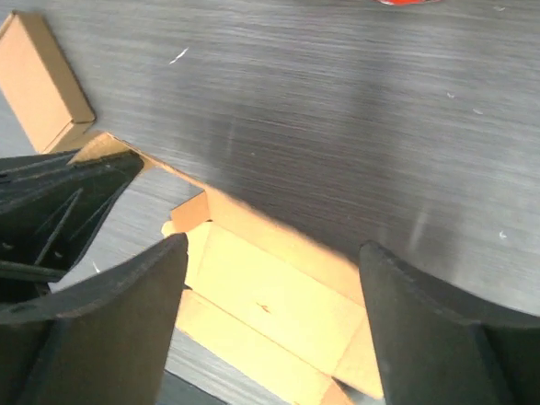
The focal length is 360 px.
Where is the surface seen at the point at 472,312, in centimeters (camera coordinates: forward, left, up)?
(7.2, -4.1, -2.2)

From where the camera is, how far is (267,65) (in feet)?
0.975

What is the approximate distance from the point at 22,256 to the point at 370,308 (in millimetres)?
178

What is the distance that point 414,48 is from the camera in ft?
0.812

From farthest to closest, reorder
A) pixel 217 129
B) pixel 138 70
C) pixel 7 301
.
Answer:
1. pixel 138 70
2. pixel 217 129
3. pixel 7 301

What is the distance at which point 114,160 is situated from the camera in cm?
20.6

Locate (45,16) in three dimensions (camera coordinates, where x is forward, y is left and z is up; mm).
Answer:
(389, 242, 201)

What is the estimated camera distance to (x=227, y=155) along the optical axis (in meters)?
0.336

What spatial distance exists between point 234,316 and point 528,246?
0.269 meters

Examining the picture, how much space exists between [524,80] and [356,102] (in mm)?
109

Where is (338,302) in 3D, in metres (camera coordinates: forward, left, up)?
(0.320, -0.062, -0.089)

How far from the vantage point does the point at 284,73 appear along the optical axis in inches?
11.52

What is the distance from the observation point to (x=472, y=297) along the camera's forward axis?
84 millimetres

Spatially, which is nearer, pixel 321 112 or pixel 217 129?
pixel 321 112

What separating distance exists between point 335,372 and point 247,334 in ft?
0.311

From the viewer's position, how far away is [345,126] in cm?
28.3

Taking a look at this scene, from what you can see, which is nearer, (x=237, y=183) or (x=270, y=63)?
(x=270, y=63)

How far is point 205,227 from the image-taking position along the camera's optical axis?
0.358 m

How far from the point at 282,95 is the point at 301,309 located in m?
0.195

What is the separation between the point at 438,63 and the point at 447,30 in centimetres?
2.1

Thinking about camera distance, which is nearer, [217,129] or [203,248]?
[217,129]

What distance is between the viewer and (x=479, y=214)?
10.11 inches

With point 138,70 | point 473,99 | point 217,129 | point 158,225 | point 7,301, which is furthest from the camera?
point 158,225
